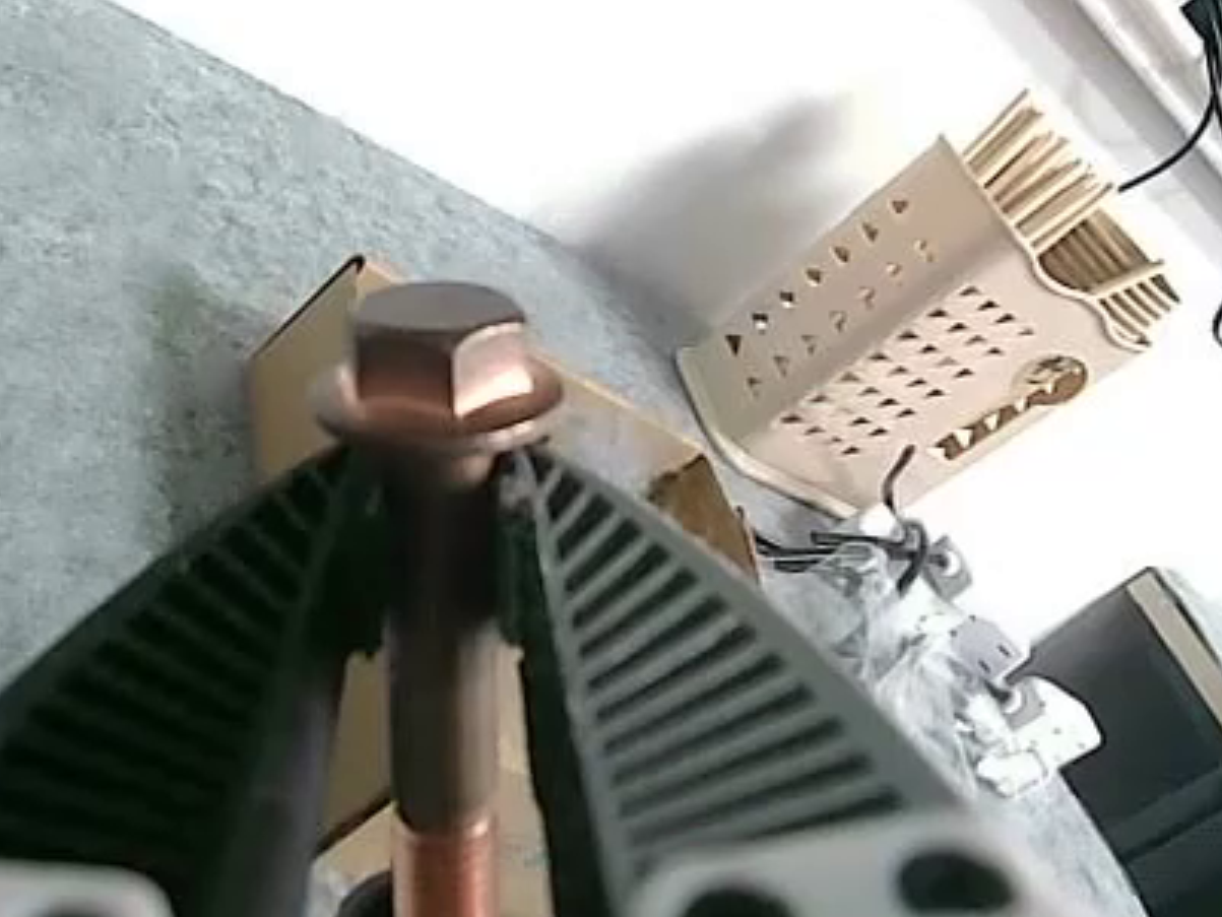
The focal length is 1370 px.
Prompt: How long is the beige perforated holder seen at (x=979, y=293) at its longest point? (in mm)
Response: 199

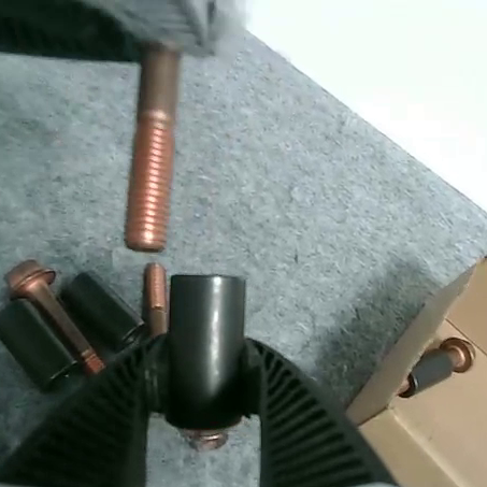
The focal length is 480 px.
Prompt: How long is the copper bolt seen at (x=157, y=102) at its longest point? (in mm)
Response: 44

